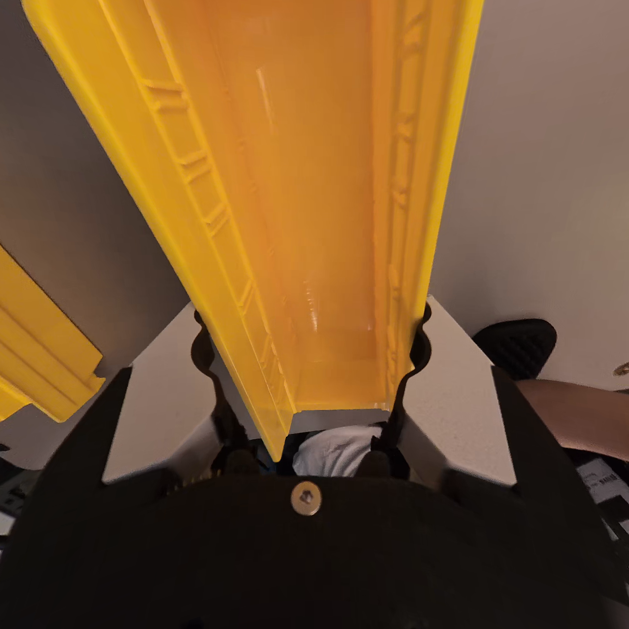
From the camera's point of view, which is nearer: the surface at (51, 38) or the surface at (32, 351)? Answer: the surface at (51, 38)
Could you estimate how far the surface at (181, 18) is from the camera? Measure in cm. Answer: about 11.3cm
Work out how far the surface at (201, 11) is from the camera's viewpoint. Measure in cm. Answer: about 12.9cm
